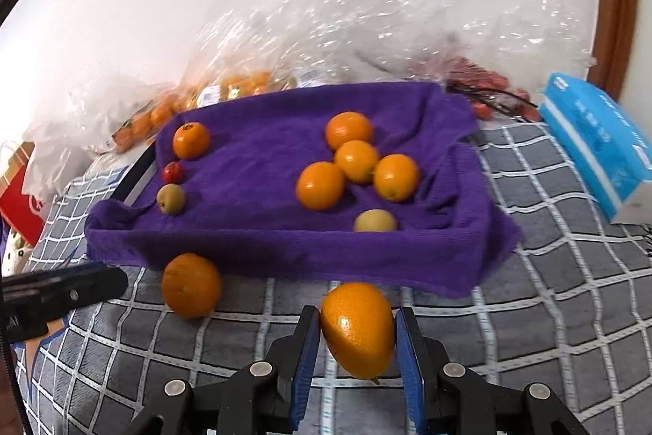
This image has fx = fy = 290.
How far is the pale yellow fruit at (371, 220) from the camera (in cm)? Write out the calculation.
Real size ≈ 2.5 cm
Edge pixels: (355, 220), (395, 220)
Size in the image = 395 − 355 = 40 px
Depth = focal length × real size ÷ size in the image = 290 × 2.5 ÷ 40 = 18.1 cm
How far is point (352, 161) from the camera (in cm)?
20.1
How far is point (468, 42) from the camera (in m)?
0.30
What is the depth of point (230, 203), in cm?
22.2
